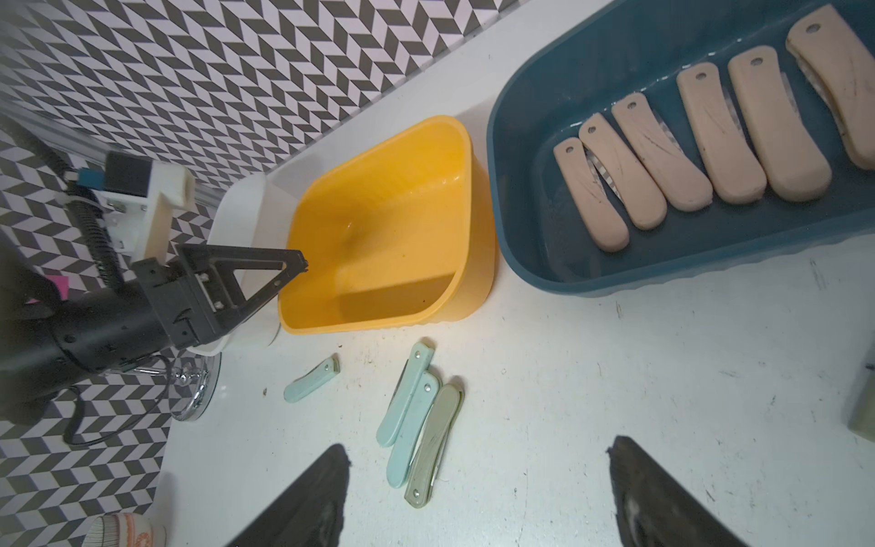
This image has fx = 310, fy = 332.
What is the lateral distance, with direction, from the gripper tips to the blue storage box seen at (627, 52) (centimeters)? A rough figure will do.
Best guess: 12 cm to the right.
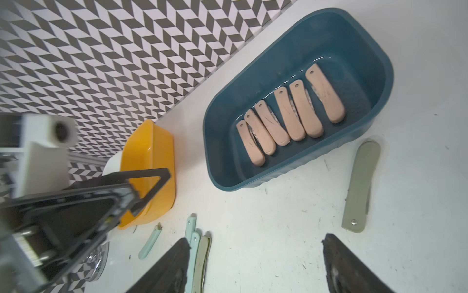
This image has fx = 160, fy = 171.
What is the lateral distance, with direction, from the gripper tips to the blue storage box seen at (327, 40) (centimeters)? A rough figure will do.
Best guess: 12 cm to the right.
